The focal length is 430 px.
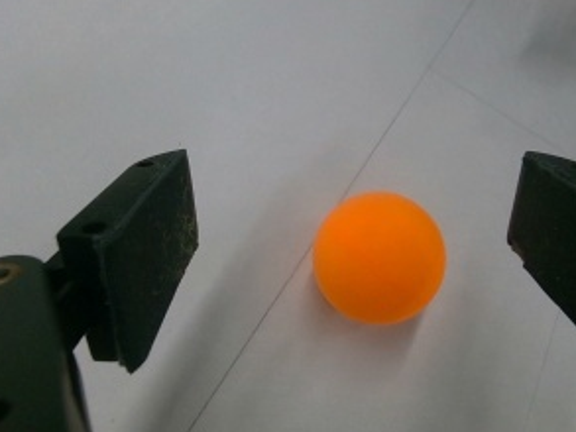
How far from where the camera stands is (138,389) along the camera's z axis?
4.93 inches

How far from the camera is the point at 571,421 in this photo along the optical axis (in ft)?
0.45

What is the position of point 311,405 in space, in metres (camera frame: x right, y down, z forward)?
(0.007, 0.058, 0.129)

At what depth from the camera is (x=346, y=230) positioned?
117 millimetres

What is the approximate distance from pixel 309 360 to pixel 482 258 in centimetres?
7.8

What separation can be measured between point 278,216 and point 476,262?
0.254 feet

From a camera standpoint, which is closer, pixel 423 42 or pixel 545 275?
pixel 545 275

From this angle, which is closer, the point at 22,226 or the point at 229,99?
the point at 22,226

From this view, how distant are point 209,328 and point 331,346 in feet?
0.13

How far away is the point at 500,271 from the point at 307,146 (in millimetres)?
89

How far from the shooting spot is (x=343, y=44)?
0.19 metres

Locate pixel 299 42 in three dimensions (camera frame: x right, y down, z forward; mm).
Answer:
(6, -78, 190)

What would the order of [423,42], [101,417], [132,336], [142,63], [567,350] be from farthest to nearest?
[423,42], [142,63], [567,350], [101,417], [132,336]

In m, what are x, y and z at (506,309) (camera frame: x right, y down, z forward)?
(0.081, 0.035, 0.151)

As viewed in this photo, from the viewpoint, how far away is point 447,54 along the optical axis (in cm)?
20.2

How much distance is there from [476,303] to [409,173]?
0.185 feet

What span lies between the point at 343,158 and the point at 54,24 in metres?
0.12

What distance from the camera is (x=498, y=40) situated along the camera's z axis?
21.2 centimetres

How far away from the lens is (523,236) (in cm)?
9.8

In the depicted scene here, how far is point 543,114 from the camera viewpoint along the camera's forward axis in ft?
0.64

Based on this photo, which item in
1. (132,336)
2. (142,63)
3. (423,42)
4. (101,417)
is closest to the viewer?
(132,336)

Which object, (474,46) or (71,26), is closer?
(71,26)

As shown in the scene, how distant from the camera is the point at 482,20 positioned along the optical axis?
0.22 m
